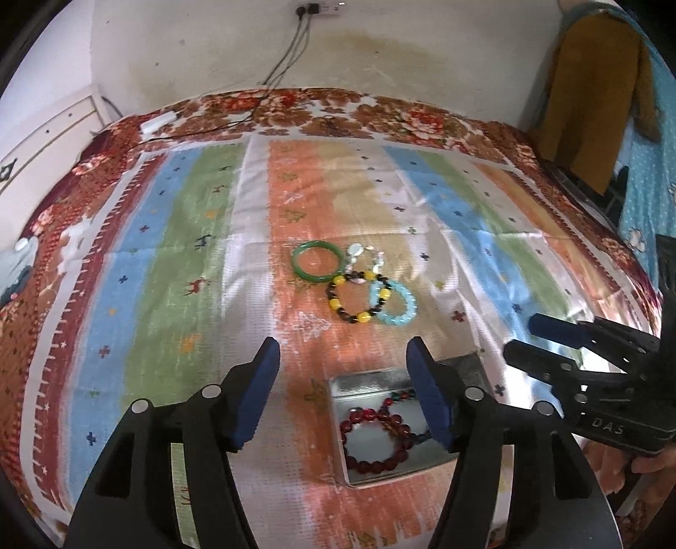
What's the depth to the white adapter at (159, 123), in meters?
0.625 meters.
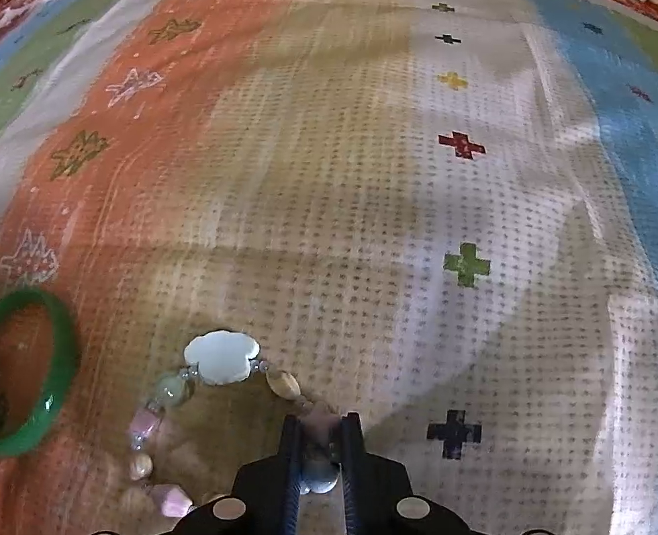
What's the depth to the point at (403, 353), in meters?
0.120 meters.
